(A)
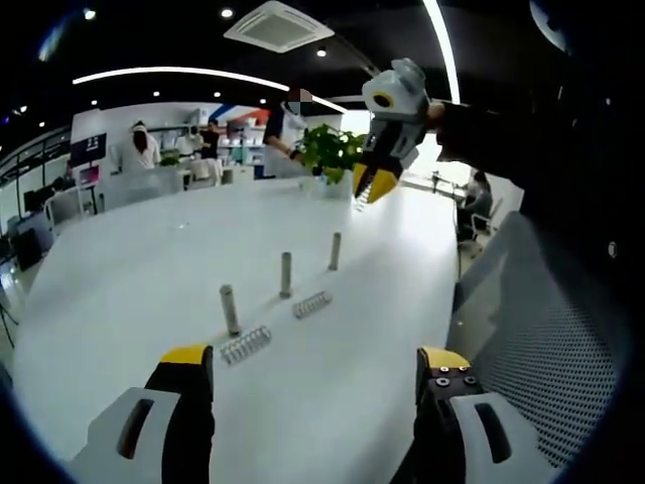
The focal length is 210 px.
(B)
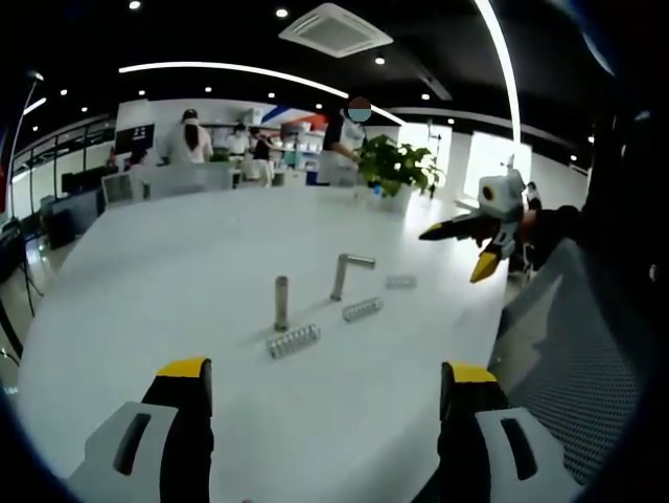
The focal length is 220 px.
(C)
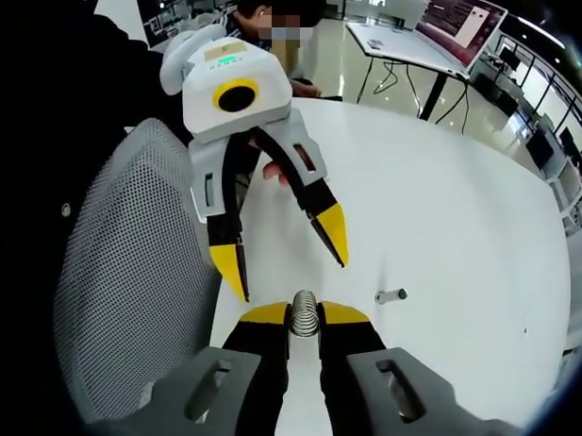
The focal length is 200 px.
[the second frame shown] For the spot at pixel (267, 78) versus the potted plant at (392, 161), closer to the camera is the potted plant at (392, 161).
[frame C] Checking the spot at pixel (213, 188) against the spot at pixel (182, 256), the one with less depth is the spot at pixel (213, 188).
